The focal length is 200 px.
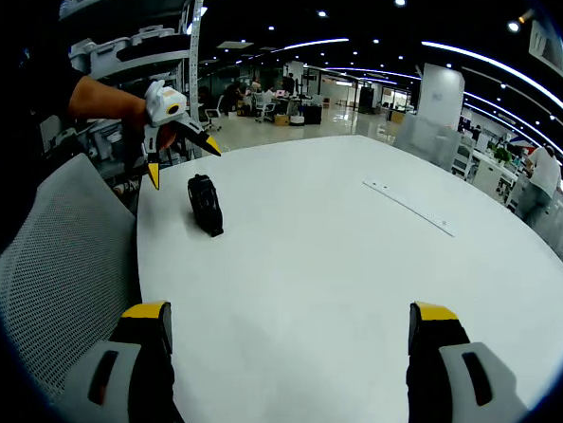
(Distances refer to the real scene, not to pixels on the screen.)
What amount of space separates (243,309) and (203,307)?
54 mm

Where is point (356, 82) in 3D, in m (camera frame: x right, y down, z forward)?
(2.362, -4.096, 5.077)

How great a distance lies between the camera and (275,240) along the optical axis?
344 mm

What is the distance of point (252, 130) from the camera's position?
4069 millimetres

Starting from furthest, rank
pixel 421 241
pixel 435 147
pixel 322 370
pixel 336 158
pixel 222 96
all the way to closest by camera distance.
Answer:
pixel 222 96 → pixel 435 147 → pixel 336 158 → pixel 421 241 → pixel 322 370

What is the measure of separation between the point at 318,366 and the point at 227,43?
6434mm

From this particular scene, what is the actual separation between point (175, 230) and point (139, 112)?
0.252 m

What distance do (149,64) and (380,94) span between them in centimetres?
647.1

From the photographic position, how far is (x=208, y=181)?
0.340 metres

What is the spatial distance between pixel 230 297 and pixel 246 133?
4058mm

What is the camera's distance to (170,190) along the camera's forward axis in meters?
0.482

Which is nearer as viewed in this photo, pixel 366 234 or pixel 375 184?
pixel 366 234

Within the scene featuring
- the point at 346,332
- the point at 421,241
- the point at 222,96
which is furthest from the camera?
the point at 222,96

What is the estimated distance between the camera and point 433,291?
0.796ft

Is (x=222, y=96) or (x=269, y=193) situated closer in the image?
(x=269, y=193)

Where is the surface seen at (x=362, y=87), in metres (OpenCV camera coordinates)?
(2.511, -3.868, 5.048)

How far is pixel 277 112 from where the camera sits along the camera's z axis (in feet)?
15.548

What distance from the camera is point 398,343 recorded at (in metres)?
0.183

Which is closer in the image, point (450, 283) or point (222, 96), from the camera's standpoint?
point (450, 283)

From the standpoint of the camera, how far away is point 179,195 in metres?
0.458

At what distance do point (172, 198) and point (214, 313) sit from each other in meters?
0.331

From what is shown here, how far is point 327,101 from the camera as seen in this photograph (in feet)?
17.275

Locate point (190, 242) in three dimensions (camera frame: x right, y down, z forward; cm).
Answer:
(-16.2, 5.4, 32.8)
